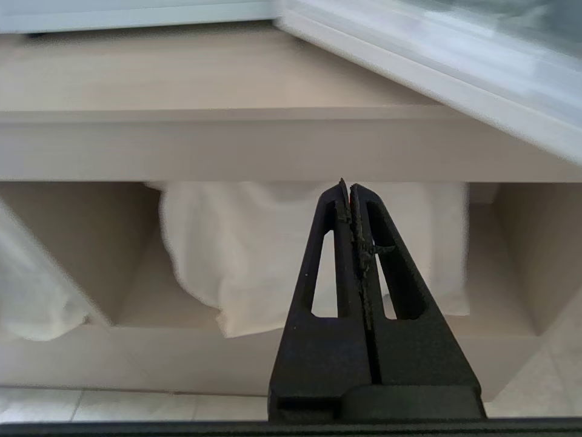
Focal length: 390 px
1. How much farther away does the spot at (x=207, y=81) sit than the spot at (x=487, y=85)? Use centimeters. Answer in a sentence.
The difference in camera distance, the spot at (x=207, y=81) minus the spot at (x=487, y=85), is 13.3 cm.
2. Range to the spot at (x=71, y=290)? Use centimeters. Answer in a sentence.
The distance between the lens and the spot at (x=71, y=290) is 68.9 cm.
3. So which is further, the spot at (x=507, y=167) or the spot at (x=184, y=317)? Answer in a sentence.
Of the spot at (x=507, y=167) and the spot at (x=184, y=317), the more remote from the camera is the spot at (x=184, y=317).
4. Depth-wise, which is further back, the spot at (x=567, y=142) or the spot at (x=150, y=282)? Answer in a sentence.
Between the spot at (x=567, y=142) and the spot at (x=150, y=282), the greater distance from the camera belongs to the spot at (x=150, y=282).
